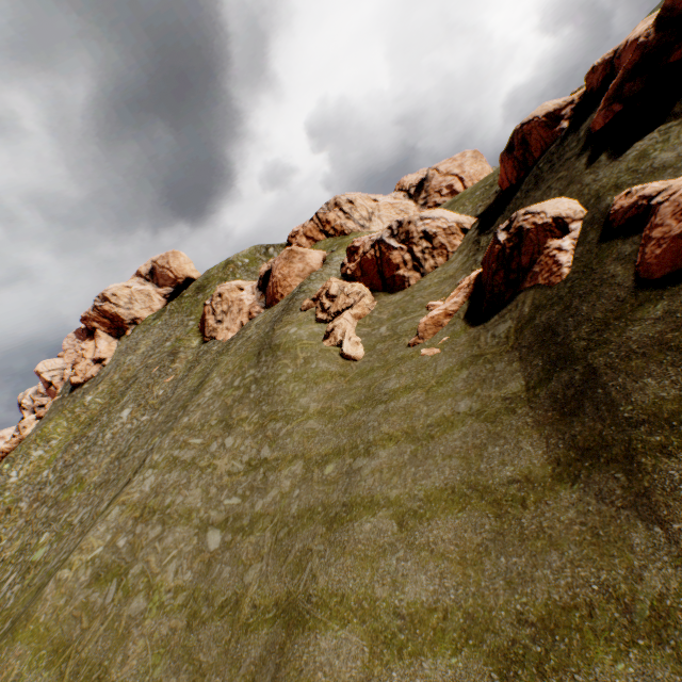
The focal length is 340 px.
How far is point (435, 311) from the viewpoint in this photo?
1984 cm

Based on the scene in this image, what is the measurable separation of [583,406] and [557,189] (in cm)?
1316

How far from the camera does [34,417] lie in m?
75.2

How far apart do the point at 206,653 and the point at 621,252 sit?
18613 mm

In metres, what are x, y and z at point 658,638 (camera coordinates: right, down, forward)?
(4.88, 4.59, 5.25)

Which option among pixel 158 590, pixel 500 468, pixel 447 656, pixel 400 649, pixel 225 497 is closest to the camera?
pixel 447 656

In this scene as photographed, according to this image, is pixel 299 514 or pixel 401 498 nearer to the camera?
pixel 401 498

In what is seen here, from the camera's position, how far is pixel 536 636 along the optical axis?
632cm

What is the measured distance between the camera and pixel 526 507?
8273 mm

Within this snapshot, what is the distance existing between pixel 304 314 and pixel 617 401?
82.3ft

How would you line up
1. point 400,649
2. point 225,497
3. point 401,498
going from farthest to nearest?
1. point 225,497
2. point 401,498
3. point 400,649

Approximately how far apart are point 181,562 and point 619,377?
18.8 meters

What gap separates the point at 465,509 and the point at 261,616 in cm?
754

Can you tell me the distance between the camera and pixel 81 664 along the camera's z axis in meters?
14.1

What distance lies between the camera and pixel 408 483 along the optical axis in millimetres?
11508

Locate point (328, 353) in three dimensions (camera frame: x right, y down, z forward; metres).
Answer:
(-0.88, 0.88, 24.62)

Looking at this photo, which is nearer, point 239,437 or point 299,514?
point 299,514

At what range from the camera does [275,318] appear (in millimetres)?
33969

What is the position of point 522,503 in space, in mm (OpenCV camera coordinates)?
(4491, 4017, 8430)

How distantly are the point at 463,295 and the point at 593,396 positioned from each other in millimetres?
11750

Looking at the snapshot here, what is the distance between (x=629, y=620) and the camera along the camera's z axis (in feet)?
18.4

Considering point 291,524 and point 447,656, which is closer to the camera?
point 447,656

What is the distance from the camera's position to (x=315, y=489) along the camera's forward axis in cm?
1458
